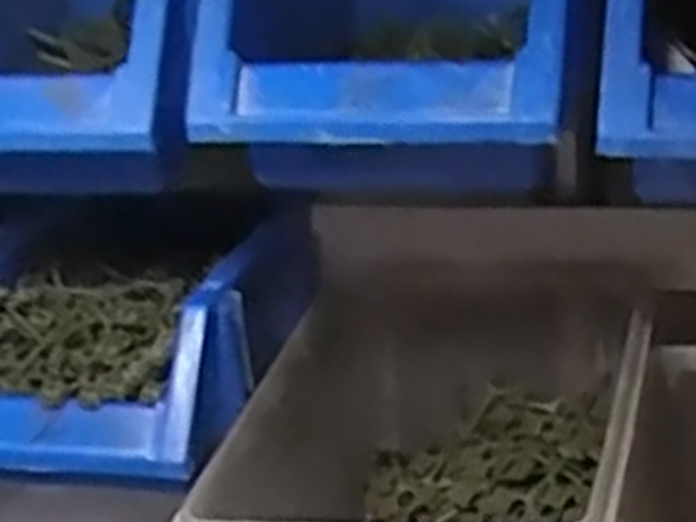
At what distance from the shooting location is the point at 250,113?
0.400m

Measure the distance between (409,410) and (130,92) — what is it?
0.248 metres

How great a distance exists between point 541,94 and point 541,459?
237 millimetres

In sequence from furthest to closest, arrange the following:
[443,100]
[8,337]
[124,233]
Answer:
[124,233]
[8,337]
[443,100]

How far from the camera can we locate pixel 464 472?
56.5 cm

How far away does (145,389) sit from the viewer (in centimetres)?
46.6

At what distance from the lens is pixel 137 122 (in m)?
0.412

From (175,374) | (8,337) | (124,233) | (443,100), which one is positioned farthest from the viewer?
(124,233)

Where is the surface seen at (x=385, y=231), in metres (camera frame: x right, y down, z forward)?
(0.018, -0.014, 0.571)

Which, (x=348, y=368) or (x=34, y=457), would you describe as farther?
(x=348, y=368)

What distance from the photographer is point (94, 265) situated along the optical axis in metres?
0.561

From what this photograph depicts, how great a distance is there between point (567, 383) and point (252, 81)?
256 mm

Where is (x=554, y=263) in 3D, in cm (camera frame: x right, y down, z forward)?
(10.0, 0.1, 57.8)

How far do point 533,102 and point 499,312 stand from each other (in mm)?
227

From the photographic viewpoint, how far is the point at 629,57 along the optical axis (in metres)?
0.367

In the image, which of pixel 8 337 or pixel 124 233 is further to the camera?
pixel 124 233

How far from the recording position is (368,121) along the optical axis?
1.274 feet

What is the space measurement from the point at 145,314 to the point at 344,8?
0.554 ft

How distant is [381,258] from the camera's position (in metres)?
0.575

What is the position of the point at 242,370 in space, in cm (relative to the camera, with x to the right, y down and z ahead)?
(-4.3, 4.6, 50.4)

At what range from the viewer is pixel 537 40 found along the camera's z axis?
37.4 centimetres

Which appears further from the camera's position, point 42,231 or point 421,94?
point 42,231

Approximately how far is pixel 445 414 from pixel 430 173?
0.199 metres
